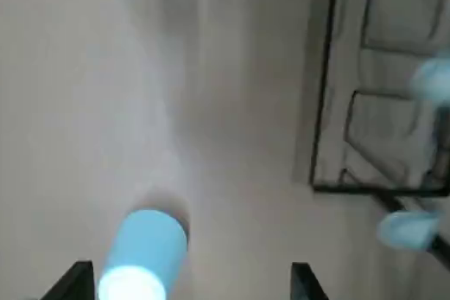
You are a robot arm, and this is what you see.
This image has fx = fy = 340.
Question: Which side border of the image, left or right, has more space between it and the cup holder at pixel 383,103?
Answer: left

Question: To push the light blue cup off the nearer of the photo's left and right edges, which side of it do I poke, right or left?
Answer: right

Question: Does the right side of the frame lie nearer to the cup holder at pixel 383,103 than the left side does?
Answer: yes

Question: From the camera's view, is it false that the light blue cup is to the left of the gripper?
Answer: no

